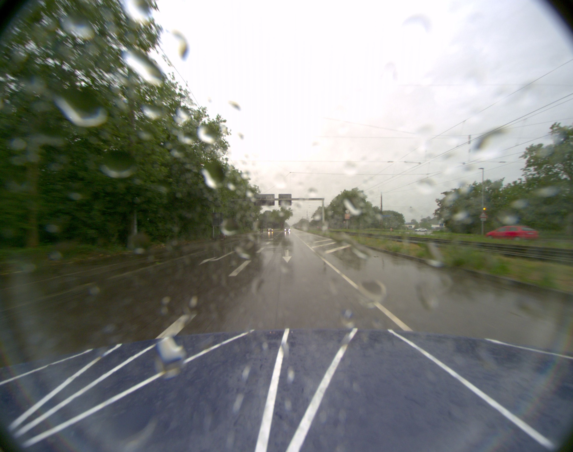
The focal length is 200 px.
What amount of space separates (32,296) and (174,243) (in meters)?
11.7

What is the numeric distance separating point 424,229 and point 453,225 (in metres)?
34.5

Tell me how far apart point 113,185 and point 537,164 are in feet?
141

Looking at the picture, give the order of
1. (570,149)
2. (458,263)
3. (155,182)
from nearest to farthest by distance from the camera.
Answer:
(458,263), (155,182), (570,149)

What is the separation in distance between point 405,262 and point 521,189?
31.7 metres

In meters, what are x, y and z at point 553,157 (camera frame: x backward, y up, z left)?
(-21.83, 7.66, -28.82)

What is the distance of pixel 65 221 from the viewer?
29.2 feet

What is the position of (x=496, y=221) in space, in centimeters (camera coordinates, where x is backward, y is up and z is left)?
(-4011, 126, -4172)

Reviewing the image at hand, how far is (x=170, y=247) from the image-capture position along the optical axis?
15533 millimetres

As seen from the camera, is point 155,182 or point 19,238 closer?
point 19,238

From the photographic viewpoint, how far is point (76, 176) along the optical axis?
10118 mm

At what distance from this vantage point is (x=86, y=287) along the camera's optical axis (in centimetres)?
567

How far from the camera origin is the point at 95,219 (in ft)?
31.5

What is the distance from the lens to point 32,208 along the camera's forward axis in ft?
22.8

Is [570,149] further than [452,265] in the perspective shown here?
Yes

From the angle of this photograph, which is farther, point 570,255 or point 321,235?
point 321,235

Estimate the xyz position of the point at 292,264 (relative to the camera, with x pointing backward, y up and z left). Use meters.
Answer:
(-8.92, -1.61, -0.22)

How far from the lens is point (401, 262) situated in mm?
8992

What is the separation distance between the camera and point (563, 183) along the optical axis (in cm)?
2090

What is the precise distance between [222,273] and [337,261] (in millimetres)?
5071

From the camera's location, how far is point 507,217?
35.9 meters

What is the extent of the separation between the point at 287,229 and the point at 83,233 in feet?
209

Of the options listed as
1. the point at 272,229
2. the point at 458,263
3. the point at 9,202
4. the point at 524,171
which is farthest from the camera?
the point at 272,229
